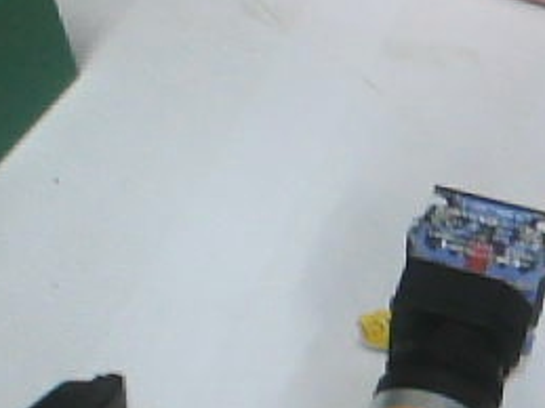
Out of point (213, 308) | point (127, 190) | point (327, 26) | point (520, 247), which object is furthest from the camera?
point (327, 26)

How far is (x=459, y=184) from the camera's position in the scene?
29.9 centimetres

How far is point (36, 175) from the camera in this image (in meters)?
0.310

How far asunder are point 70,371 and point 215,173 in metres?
0.071

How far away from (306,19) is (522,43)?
0.071m

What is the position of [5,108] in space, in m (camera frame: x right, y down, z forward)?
(-0.076, -0.027, 0.305)

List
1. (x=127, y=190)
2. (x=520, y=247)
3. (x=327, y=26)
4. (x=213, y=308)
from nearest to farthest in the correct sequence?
1. (x=520, y=247)
2. (x=213, y=308)
3. (x=127, y=190)
4. (x=327, y=26)

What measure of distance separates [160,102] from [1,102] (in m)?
0.047

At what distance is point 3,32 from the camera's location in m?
0.291

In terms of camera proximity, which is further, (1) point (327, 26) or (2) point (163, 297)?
(1) point (327, 26)

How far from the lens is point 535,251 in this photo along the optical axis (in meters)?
0.247

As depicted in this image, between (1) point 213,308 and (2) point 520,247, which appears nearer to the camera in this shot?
(2) point 520,247

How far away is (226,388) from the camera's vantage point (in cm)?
26.7

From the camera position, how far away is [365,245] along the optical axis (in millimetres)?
289

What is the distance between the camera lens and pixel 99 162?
0.312m

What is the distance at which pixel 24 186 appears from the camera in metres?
0.309

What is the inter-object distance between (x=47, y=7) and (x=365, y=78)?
9.6 cm

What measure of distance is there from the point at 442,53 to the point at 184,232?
0.336 ft

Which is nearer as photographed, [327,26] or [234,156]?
[234,156]

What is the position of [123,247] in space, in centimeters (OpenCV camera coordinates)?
(-4.1, 1.2, 29.4)

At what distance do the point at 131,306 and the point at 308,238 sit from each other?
0.169 ft

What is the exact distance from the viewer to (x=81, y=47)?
0.340m

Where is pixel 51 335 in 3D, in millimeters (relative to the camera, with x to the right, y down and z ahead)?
(-57, 34, 279)
